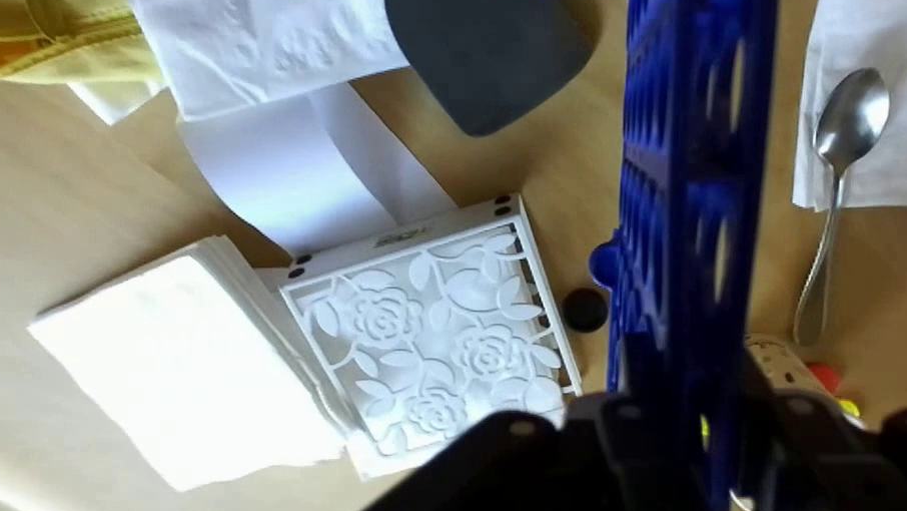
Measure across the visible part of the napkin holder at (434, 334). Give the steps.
Actual size: about 15.7 cm
Opposite edges: (325, 372), (550, 299)
Size in the image = sqrt((550 - 325)^2 + (372 - 299)^2) = 237 px
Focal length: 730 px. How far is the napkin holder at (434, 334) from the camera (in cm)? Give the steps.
Distance = focal length * actual size / size in the image = 730 * 15.7 / 237 = 48.4 cm
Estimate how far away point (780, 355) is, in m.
0.502
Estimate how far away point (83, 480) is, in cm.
57.1
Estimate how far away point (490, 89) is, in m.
0.425
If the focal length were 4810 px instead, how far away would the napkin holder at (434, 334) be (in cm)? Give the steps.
Distance = focal length * actual size / size in the image = 4810 * 15.7 / 237 = 318.6 cm
